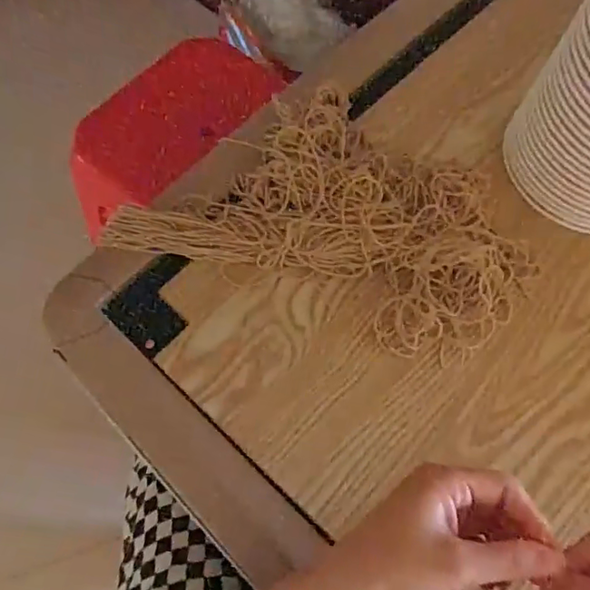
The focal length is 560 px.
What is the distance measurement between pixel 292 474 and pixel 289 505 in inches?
0.86

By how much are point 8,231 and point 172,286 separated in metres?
0.17

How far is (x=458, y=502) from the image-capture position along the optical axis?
11.52 inches

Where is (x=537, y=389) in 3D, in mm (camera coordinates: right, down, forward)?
(197, 77, 454)

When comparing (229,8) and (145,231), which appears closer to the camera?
(145,231)

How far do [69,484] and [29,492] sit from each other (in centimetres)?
5.0

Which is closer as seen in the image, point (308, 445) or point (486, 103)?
point (308, 445)

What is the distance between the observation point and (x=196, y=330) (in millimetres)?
461

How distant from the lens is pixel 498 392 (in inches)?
17.80

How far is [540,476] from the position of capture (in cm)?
42.8

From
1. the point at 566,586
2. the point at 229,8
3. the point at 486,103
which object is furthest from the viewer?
the point at 229,8

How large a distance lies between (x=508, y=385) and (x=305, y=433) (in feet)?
0.56

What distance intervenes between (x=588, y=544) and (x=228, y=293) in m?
0.30

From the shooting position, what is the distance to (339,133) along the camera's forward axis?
1.646 ft

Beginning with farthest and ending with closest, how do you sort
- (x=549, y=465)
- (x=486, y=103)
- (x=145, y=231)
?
(x=486, y=103) > (x=145, y=231) > (x=549, y=465)

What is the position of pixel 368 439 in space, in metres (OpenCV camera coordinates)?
(0.057, 0.112, 0.434)

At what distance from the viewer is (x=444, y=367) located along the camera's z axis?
45.3cm

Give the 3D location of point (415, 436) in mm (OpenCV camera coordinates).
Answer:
(93, 109, 434)

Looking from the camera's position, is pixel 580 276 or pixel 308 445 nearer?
pixel 308 445

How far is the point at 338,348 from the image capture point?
460 mm

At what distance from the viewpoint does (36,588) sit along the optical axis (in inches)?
23.57

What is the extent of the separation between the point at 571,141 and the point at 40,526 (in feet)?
2.11

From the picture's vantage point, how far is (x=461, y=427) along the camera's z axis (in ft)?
1.44
